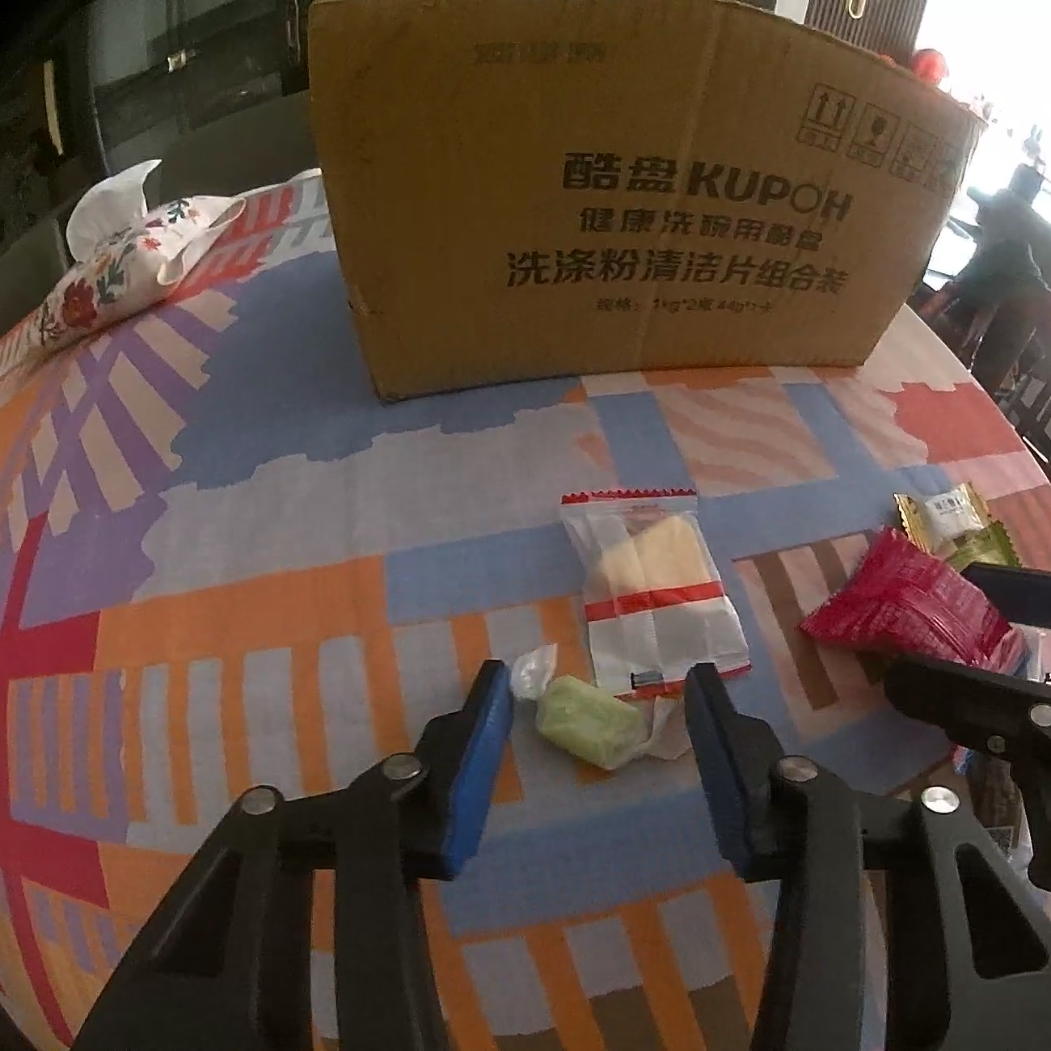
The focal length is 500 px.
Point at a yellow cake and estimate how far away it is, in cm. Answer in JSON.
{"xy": [653, 580], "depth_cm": 13.3}
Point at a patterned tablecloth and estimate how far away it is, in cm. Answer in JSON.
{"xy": [241, 607], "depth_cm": 12.5}
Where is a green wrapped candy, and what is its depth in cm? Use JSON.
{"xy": [593, 722], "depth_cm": 11.6}
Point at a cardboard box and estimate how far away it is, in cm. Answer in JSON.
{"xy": [629, 203], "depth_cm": 12.1}
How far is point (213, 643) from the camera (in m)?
0.118
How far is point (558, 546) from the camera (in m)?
0.148
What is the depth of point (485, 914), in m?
0.094
